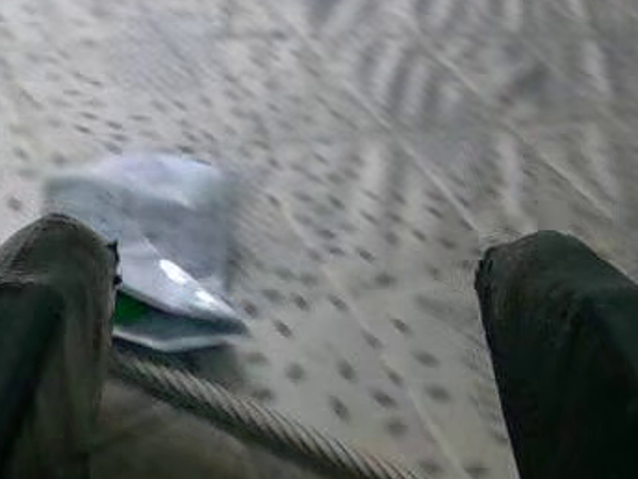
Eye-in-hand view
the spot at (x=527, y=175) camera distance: 17 inches
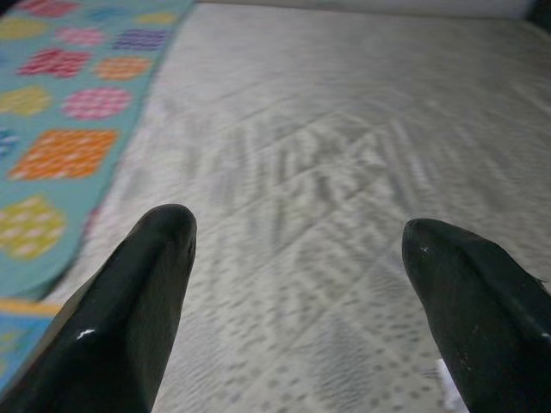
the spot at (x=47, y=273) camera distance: 16 inches
